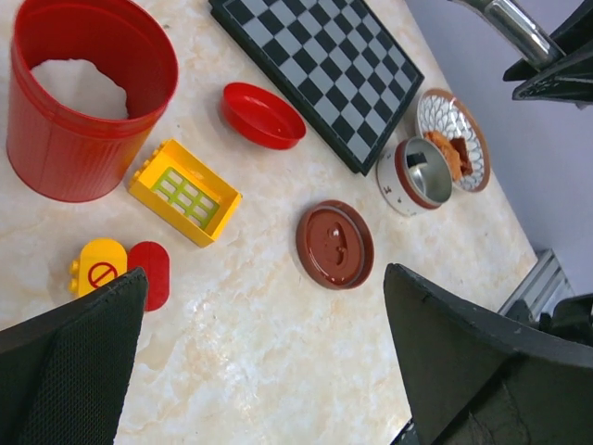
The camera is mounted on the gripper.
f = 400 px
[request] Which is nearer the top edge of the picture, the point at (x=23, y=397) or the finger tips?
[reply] The finger tips are nearer the top of the picture than the point at (x=23, y=397).
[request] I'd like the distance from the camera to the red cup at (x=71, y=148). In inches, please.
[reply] Somewhere near 10.9 inches.
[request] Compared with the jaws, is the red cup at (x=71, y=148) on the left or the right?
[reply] Easy: left.
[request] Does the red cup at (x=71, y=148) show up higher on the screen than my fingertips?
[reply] Yes.
